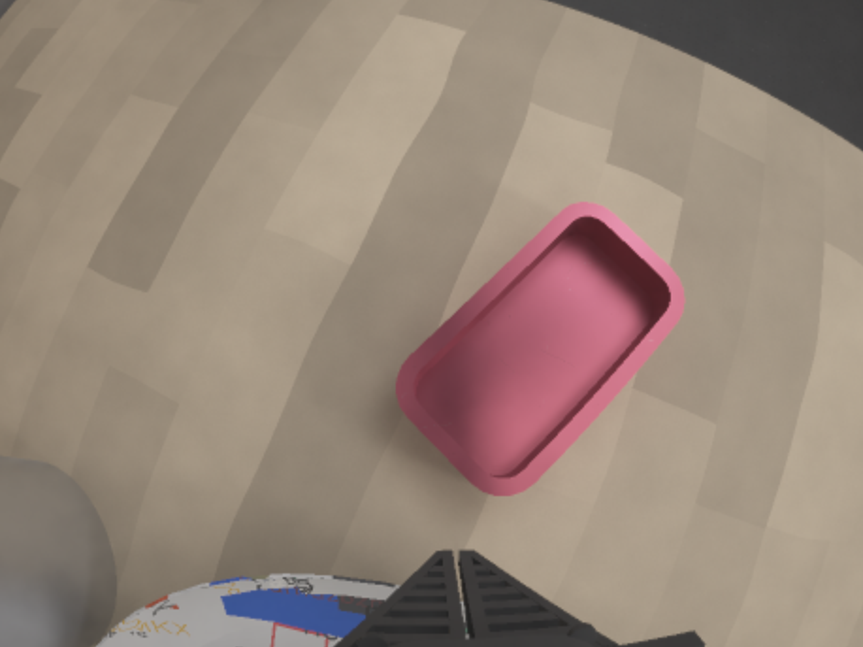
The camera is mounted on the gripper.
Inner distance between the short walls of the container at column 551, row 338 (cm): 9.1
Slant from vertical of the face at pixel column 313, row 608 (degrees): 52
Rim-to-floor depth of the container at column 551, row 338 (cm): 1.7
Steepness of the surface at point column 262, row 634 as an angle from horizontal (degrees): 1
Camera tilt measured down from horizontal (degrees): 76
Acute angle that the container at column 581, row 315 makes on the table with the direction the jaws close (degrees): 44
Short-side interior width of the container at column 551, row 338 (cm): 4.6
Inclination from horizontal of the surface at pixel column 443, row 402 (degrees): 0
